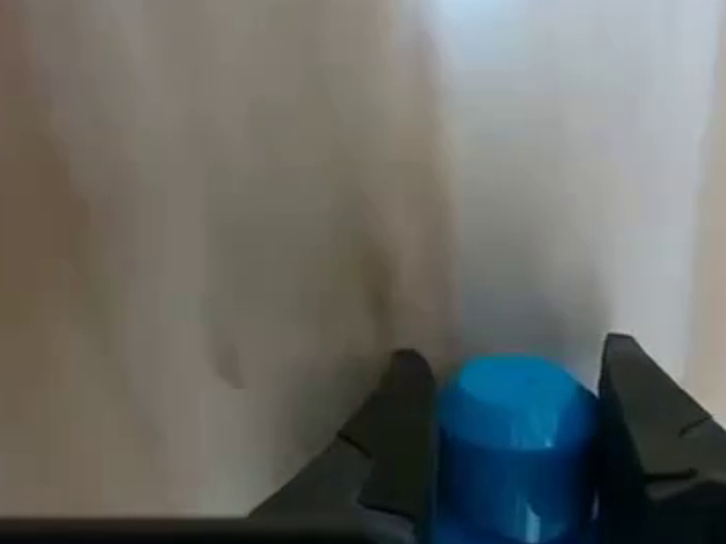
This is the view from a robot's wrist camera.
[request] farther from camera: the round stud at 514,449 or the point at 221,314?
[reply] The point at 221,314
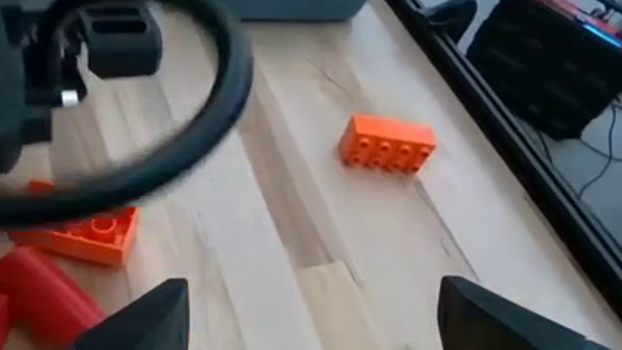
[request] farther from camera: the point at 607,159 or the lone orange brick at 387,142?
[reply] The point at 607,159
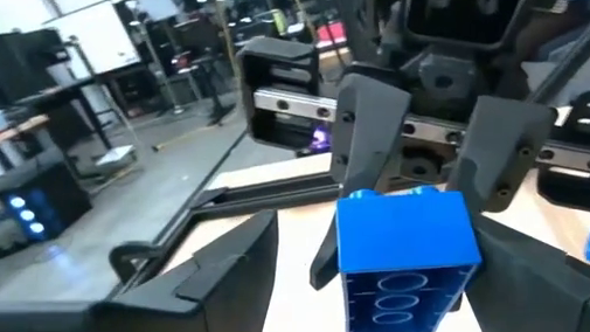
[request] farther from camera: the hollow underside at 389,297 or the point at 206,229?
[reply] The point at 206,229
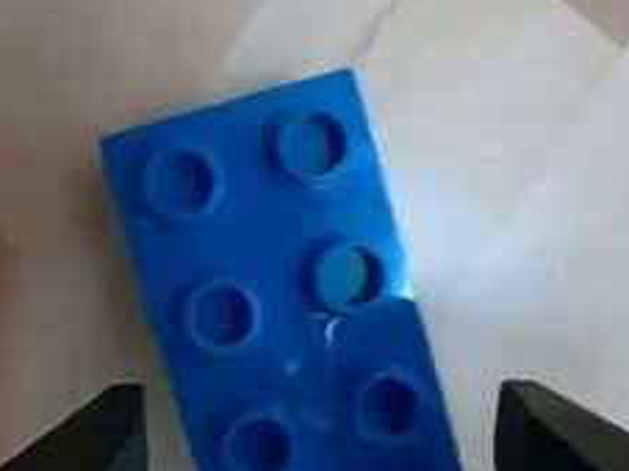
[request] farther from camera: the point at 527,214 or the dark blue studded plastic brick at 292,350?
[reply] The point at 527,214
